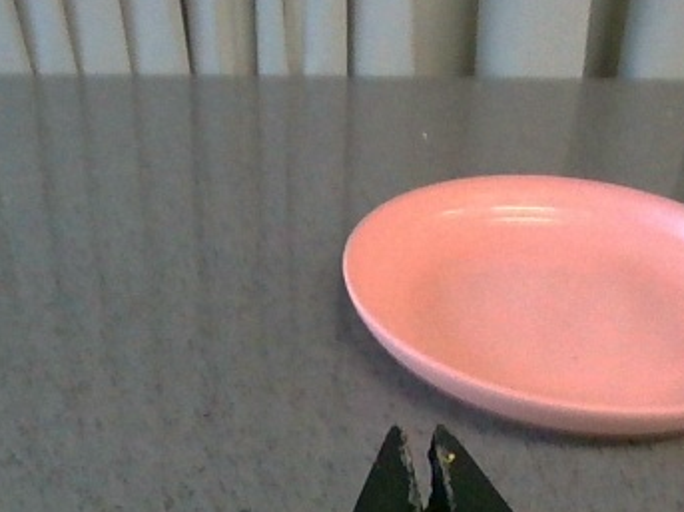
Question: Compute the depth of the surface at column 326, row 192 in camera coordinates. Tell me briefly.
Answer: 48.8 cm.

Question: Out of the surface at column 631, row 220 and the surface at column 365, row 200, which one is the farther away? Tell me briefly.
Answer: the surface at column 365, row 200

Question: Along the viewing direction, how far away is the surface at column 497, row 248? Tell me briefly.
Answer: Maybe 40.5 cm.

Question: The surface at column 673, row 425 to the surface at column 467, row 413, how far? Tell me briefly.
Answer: Best guess: 7.2 cm.

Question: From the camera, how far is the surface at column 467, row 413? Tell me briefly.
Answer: Around 30.1 cm.

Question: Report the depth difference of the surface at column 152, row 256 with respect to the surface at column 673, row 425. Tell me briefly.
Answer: The surface at column 152, row 256 is farther by 14.4 cm.

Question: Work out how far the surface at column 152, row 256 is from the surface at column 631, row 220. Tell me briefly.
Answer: Around 24.6 cm, point to point.

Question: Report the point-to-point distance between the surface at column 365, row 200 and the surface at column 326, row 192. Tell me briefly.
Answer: Best guess: 2.6 cm.

